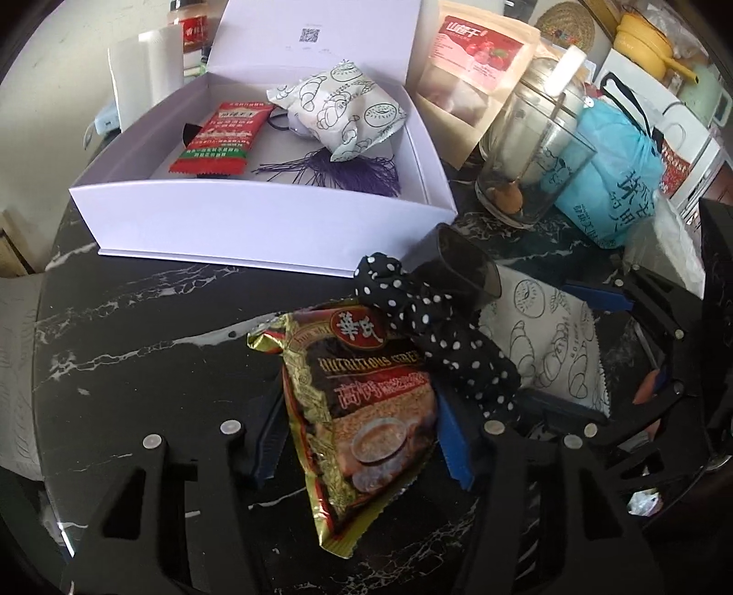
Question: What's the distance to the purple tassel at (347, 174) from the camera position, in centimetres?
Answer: 21.1 centimetres from the camera.

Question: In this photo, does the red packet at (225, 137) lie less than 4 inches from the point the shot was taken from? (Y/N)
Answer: N.

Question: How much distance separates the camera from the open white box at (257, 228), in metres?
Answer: Maybe 0.131 metres.

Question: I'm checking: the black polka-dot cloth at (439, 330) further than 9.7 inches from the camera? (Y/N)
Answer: N.

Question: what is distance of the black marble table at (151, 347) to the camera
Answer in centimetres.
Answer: Somewhere near 11.7 centimetres.

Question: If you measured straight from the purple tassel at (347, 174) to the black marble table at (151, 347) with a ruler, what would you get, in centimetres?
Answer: Roughly 18.6 centimetres.

